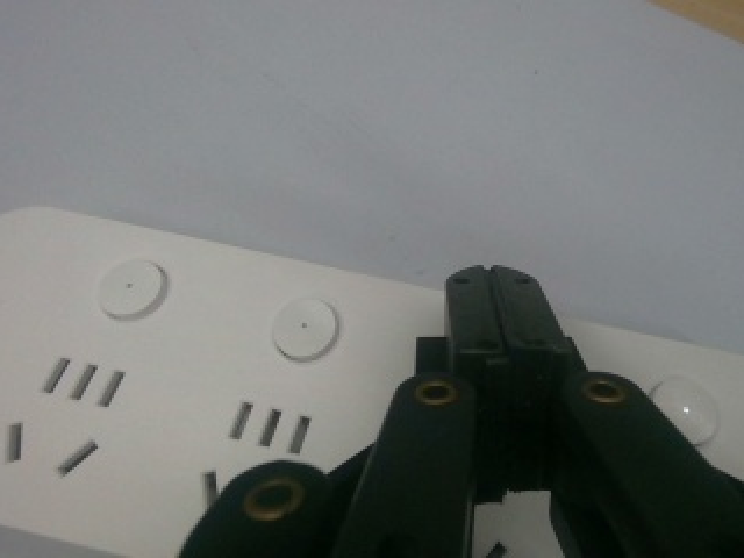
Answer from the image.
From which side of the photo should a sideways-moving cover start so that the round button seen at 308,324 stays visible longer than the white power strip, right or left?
left
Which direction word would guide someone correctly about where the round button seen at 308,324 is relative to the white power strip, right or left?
right
